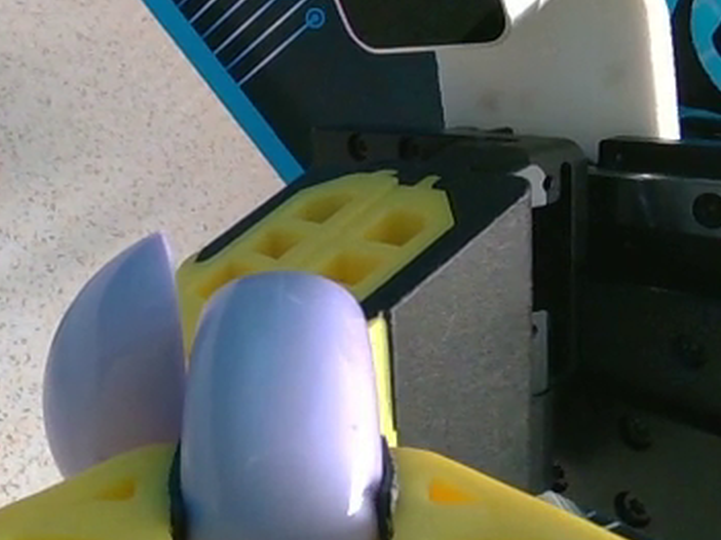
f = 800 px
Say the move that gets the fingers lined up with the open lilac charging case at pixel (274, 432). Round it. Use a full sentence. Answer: The end effector points straight at the open lilac charging case at pixel (274, 432) after shifting 0 cm to the left and 2 cm up.
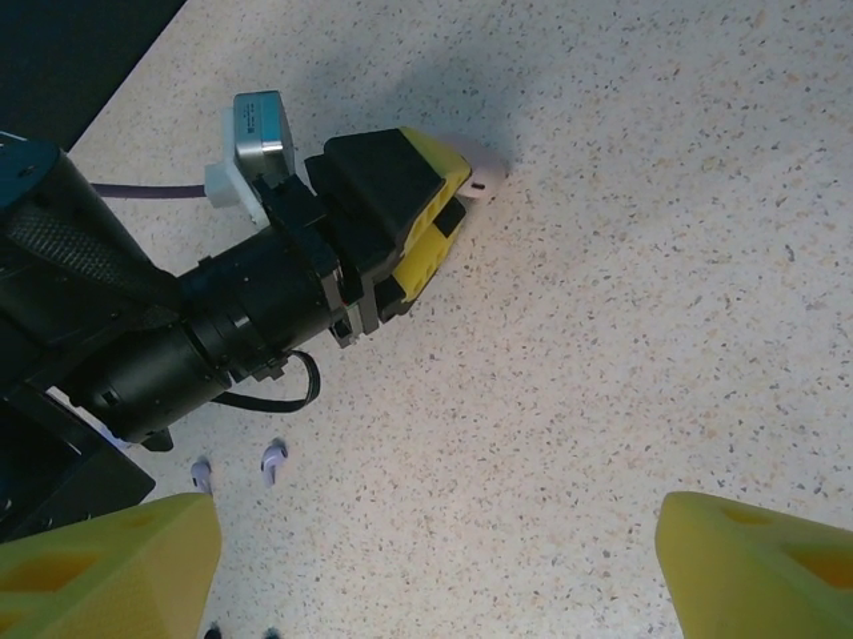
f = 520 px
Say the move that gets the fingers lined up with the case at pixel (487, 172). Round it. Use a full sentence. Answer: The end effector points straight at the case at pixel (487, 172) after shifting 3 cm to the right and 2 cm up.
